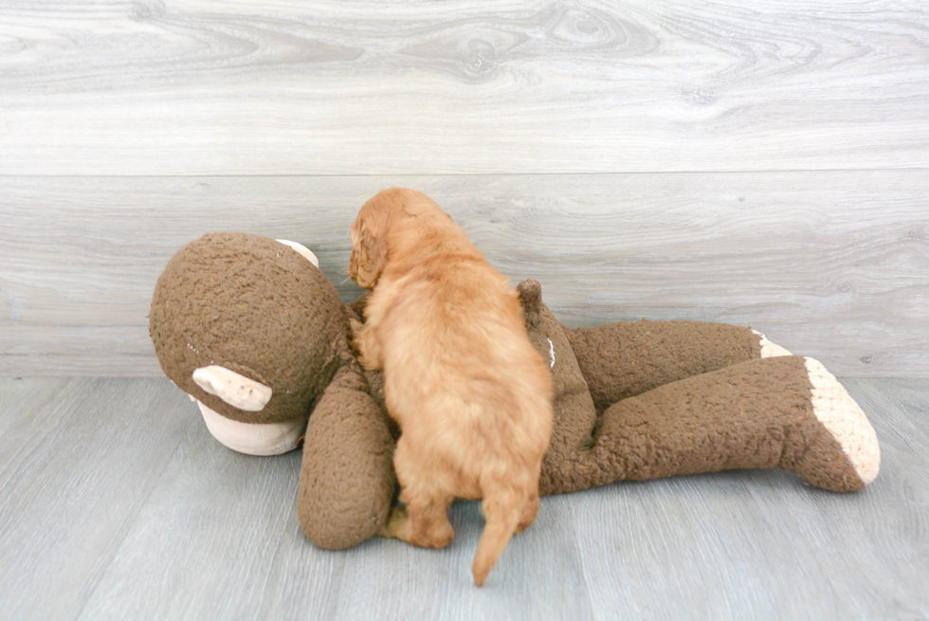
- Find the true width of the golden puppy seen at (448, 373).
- I'd say 13.1 centimetres.
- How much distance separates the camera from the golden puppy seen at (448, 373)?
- The golden puppy seen at (448, 373) sits about 60.9 centimetres away.
